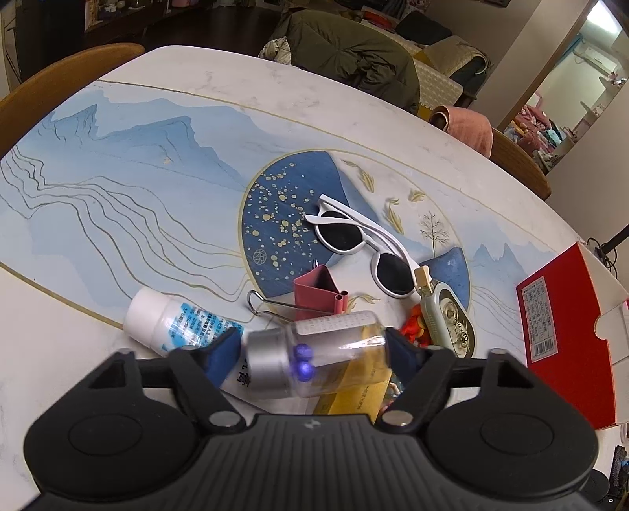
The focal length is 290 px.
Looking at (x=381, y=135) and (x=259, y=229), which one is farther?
(x=381, y=135)

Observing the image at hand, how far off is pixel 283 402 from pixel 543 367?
28.8cm

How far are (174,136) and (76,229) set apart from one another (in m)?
0.145

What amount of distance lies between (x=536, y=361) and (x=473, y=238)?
177 millimetres

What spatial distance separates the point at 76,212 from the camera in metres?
0.192

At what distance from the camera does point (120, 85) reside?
0.294 metres

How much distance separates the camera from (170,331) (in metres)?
0.148

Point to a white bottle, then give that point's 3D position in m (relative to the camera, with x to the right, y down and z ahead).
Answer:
(173, 318), at (-0.078, 0.032, 0.151)

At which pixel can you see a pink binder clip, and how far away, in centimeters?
(319, 293), 17.0 centimeters

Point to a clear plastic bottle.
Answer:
[315,358]

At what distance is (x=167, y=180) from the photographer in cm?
23.9

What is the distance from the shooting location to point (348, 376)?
0.130 meters

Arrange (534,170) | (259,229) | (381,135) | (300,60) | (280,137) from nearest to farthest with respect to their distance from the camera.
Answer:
1. (259,229)
2. (280,137)
3. (381,135)
4. (534,170)
5. (300,60)

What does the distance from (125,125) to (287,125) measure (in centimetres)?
19.6

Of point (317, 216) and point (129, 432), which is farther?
point (317, 216)

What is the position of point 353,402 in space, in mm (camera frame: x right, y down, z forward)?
(25, 83, 159)

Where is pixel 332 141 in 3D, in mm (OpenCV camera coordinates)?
(26, -149, 343)

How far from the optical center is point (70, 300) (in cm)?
15.8

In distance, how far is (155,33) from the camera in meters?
1.954

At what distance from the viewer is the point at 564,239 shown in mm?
495
